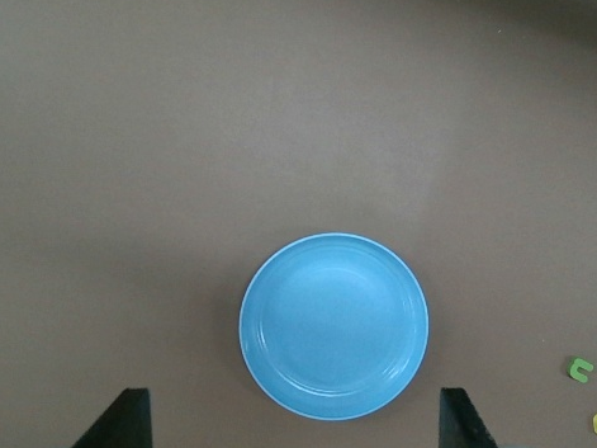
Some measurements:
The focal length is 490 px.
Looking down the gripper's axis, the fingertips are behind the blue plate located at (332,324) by thirty-six centimetres.
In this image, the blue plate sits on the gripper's right.
